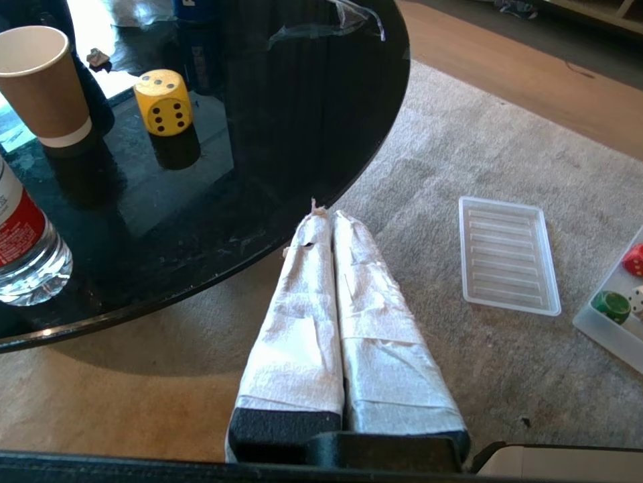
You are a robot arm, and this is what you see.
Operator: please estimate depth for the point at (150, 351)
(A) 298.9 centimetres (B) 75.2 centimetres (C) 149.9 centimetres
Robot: B
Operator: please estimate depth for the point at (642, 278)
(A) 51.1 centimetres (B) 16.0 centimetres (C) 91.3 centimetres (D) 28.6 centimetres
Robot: C
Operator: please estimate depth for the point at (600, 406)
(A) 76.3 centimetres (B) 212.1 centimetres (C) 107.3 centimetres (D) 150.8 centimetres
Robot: A
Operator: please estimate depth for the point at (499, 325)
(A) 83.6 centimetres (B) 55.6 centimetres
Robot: A
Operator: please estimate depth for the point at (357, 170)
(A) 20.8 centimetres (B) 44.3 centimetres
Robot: B
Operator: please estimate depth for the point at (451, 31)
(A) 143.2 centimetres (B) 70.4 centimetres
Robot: A
